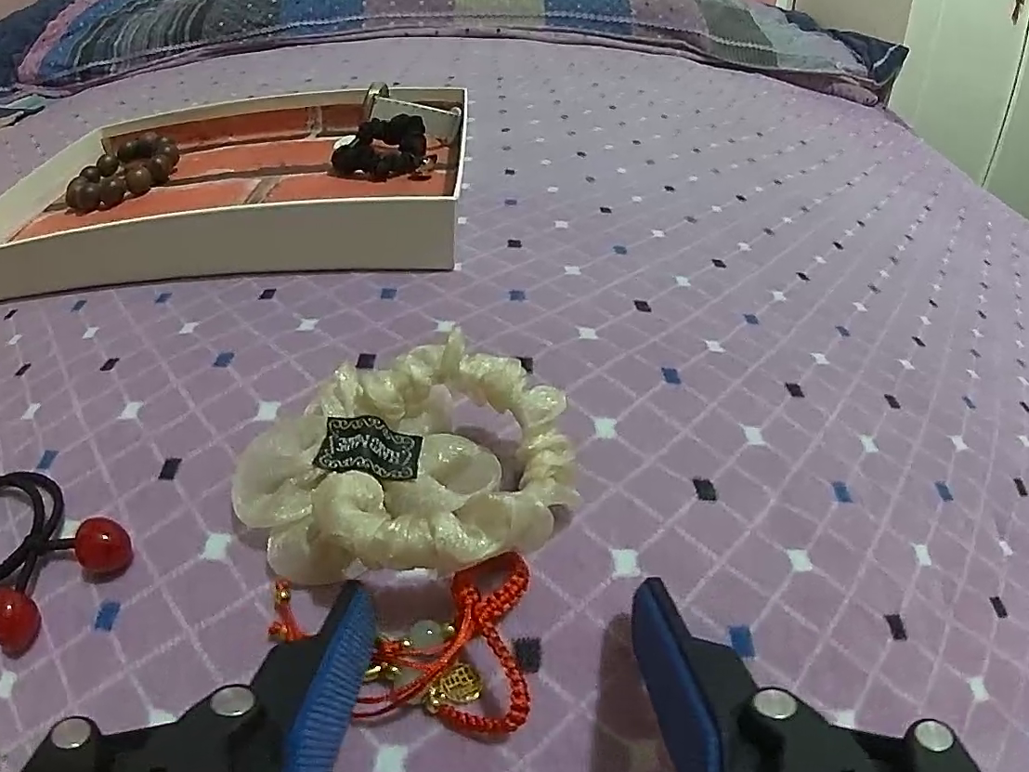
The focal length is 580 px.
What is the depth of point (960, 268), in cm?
32.4
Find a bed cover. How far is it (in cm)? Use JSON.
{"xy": [851, 398], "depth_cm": 19.9}
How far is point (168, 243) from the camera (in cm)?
21.9
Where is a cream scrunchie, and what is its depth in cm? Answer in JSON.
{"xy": [335, 523], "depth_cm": 11.6}
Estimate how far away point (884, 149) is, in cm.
58.5
